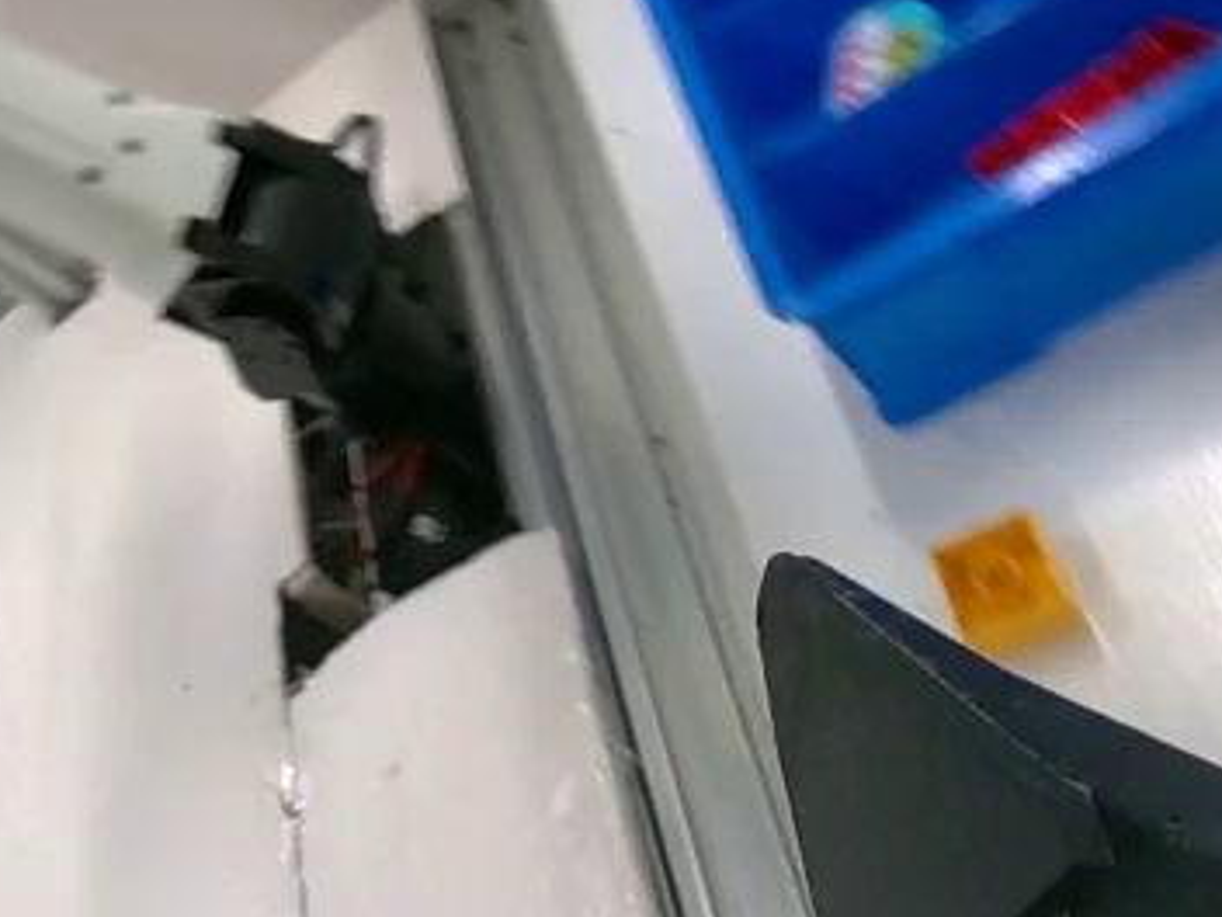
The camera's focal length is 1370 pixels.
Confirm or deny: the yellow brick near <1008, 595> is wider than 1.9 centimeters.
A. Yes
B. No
A.
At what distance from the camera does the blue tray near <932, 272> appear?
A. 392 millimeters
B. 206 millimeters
A.
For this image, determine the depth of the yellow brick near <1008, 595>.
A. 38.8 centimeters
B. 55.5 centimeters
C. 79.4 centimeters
A.
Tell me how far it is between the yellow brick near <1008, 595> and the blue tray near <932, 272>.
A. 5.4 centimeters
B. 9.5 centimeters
B.
